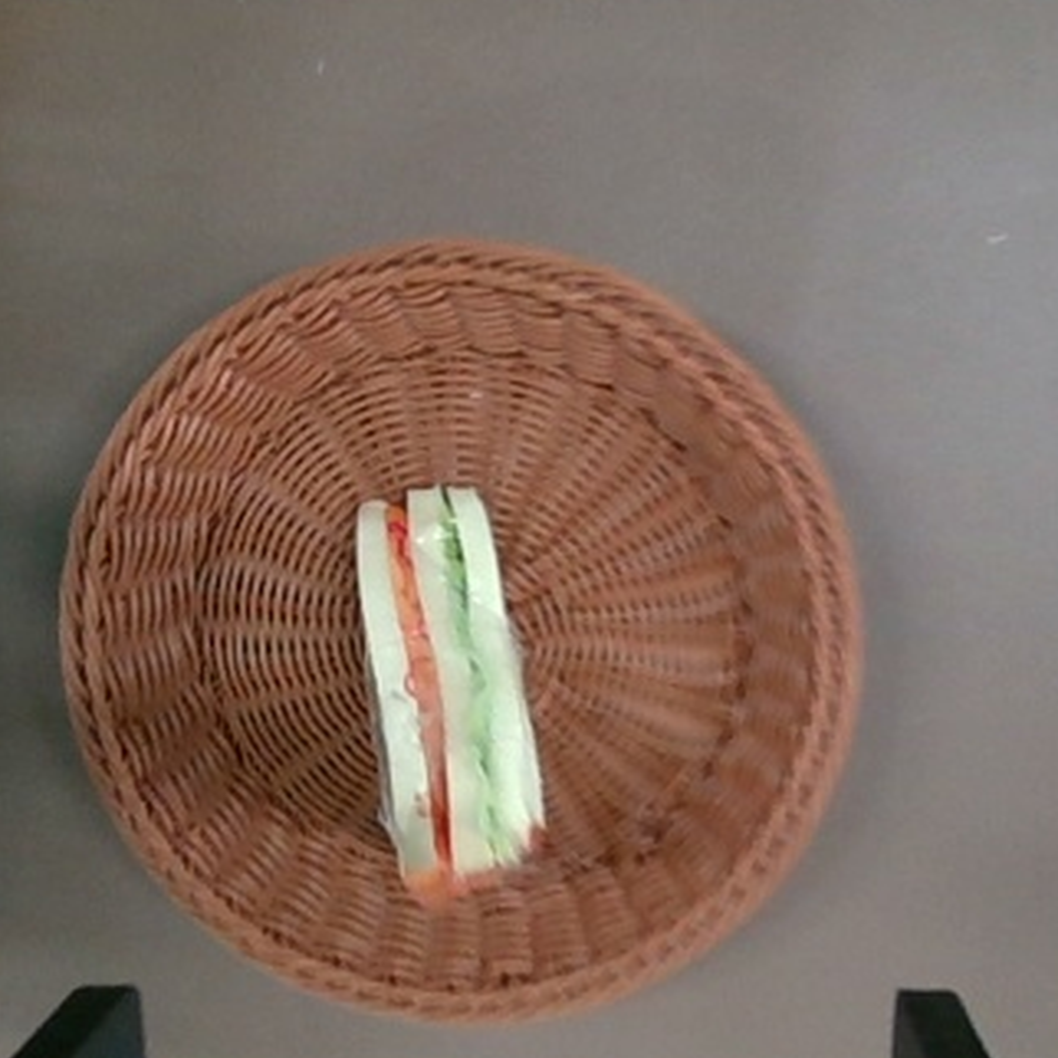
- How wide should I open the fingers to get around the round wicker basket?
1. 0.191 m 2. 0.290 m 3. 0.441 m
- 2
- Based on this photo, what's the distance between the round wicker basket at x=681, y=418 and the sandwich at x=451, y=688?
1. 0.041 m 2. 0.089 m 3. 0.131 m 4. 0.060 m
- 3
